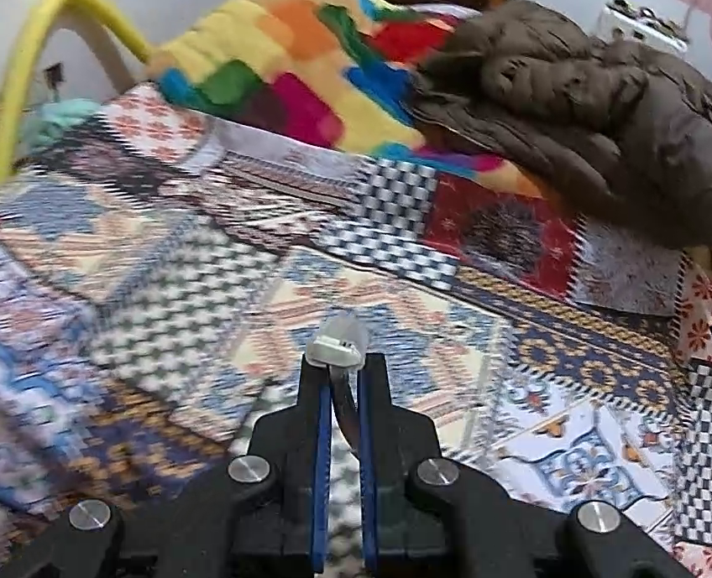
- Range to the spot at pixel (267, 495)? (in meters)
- 0.078 meters
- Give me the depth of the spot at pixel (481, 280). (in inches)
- 22.2 inches
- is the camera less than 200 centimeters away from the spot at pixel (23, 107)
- Yep
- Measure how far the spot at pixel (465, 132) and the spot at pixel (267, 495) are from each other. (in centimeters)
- 68.5 centimeters
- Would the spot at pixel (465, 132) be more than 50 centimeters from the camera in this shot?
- Yep
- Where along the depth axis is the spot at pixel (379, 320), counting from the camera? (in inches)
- 19.7 inches
